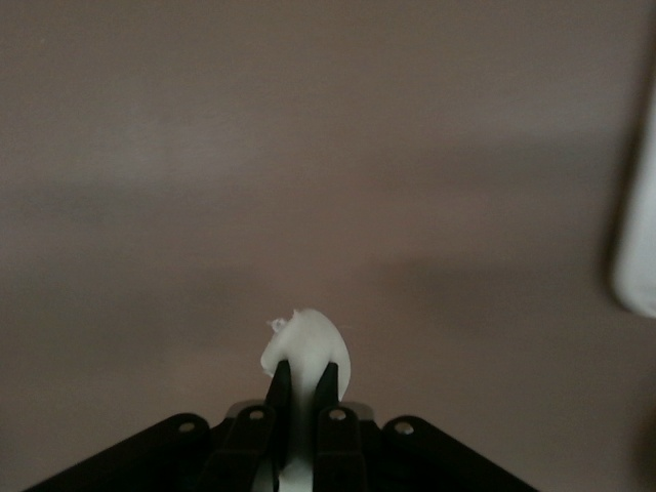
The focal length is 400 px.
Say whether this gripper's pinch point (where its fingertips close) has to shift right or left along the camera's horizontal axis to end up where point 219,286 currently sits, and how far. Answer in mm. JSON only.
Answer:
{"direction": "left", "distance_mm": 70}

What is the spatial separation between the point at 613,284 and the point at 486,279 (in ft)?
0.286

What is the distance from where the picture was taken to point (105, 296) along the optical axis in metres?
0.293

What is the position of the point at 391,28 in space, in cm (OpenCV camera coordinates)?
(3.7, -13.7, 24.3)

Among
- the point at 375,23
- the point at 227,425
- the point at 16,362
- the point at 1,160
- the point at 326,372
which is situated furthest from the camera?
the point at 16,362

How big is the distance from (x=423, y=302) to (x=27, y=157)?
0.295 meters

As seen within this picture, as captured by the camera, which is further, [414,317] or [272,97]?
[414,317]

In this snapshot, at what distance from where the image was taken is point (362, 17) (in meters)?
0.243

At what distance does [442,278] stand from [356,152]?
10.5 cm

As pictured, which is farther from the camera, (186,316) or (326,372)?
(186,316)

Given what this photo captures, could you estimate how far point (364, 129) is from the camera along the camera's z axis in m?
0.258

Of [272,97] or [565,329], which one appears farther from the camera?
[565,329]

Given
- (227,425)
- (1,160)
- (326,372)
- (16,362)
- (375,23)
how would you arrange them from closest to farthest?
1. (227,425)
2. (326,372)
3. (375,23)
4. (1,160)
5. (16,362)

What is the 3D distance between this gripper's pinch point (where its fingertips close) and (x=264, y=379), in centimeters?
14.7

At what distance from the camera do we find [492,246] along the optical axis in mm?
270

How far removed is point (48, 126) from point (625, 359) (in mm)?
435

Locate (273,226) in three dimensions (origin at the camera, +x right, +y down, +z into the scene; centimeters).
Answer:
(-4.0, -1.7, 27.5)

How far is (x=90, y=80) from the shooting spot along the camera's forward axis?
259mm

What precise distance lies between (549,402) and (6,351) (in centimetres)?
41.8

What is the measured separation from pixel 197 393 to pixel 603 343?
0.302m

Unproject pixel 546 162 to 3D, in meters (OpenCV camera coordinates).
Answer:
(0.140, -0.057, 0.256)

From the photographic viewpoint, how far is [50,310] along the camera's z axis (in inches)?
11.72

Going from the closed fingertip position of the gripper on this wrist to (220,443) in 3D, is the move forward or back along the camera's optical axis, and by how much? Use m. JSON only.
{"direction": "back", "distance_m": 0.053}

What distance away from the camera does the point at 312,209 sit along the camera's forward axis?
27.1cm

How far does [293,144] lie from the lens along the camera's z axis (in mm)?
262

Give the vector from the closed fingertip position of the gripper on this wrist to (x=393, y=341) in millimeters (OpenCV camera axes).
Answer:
(55, 4, 125)

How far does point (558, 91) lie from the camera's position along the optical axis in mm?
246
